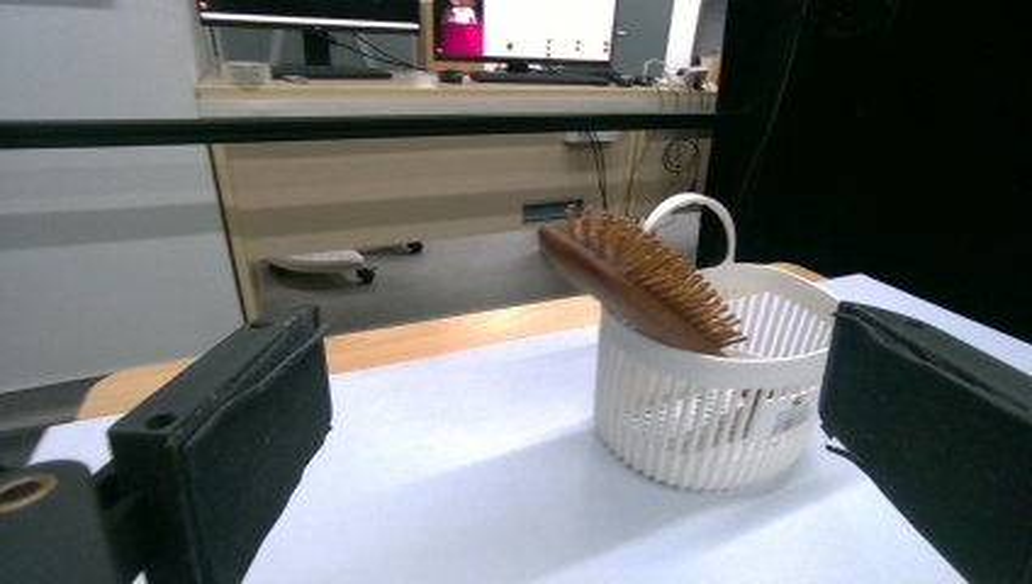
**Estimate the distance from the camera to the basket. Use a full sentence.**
From where the picture was taken, the basket is about 29.4cm away.

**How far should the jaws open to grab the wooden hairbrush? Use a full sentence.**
Width-wise, the wooden hairbrush comes in at 4.4cm.

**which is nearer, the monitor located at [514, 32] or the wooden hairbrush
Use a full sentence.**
Measured from the camera, the closer of the monitor located at [514, 32] and the wooden hairbrush is the wooden hairbrush.

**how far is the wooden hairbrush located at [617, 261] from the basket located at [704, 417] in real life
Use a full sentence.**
A string stretched from the basket located at [704, 417] to the wooden hairbrush located at [617, 261] would measure 10.7cm.

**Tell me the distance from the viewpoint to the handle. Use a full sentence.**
From the viewpoint of this photo, the handle is 34.3cm away.

